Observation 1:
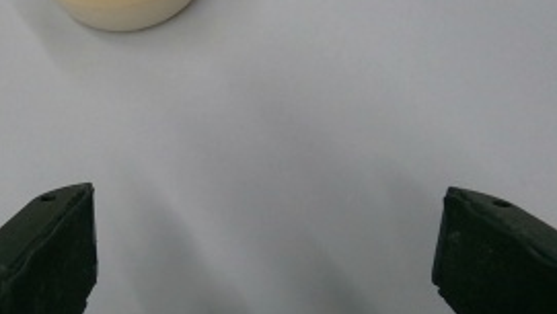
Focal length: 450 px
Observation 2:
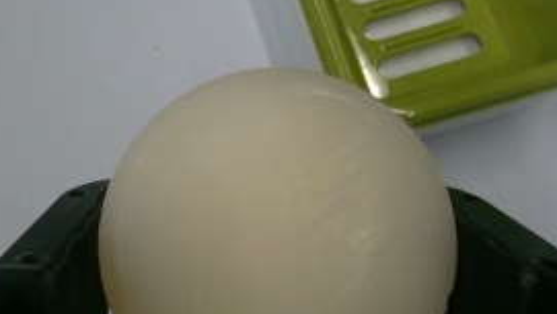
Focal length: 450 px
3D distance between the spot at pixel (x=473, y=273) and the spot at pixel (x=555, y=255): 0.013 m.
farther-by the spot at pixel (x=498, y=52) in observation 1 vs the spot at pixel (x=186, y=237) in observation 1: 0.037 m.
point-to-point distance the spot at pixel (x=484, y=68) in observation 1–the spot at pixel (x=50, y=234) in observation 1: 0.150 m.
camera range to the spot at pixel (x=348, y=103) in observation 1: 0.155 m.
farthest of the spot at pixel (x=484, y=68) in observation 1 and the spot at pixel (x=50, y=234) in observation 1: The spot at pixel (x=484, y=68) in observation 1.
